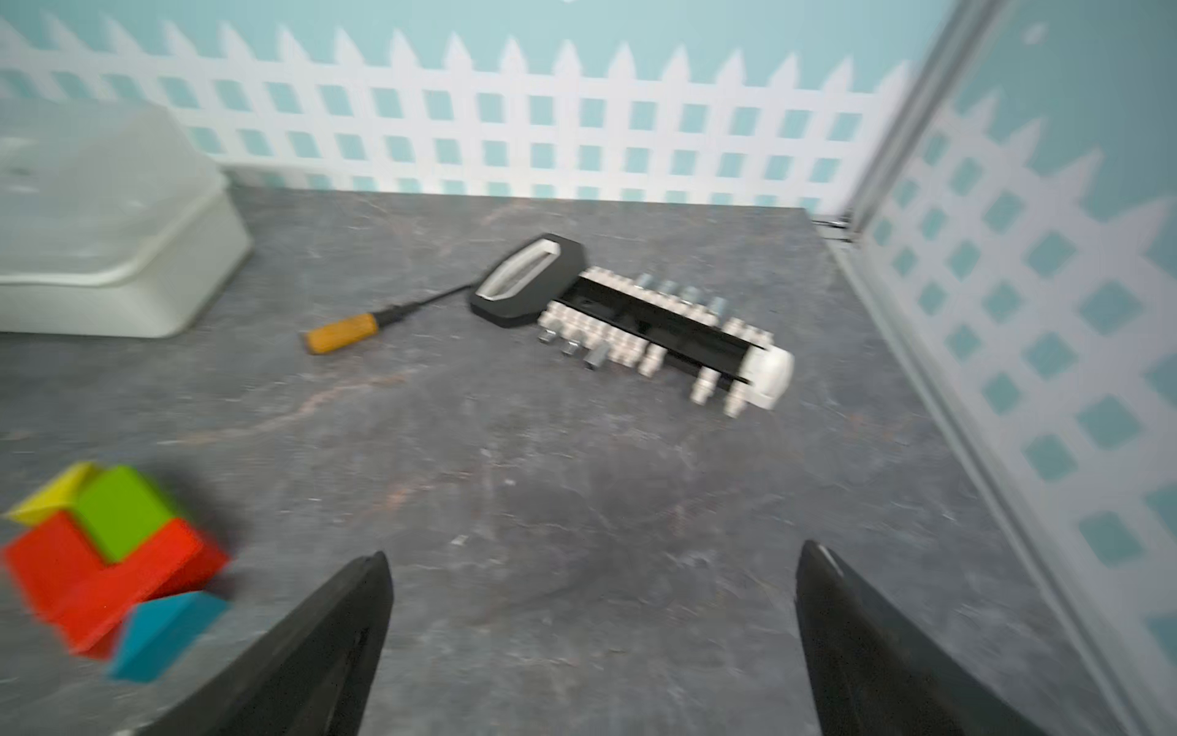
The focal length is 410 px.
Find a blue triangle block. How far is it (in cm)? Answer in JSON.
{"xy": [165, 624], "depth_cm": 22.1}
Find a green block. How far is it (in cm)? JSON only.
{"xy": [120, 509], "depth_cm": 24.9}
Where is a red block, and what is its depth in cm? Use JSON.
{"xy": [173, 563], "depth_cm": 23.4}
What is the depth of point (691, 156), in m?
0.537
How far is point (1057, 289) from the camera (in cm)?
32.9
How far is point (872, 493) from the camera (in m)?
0.306
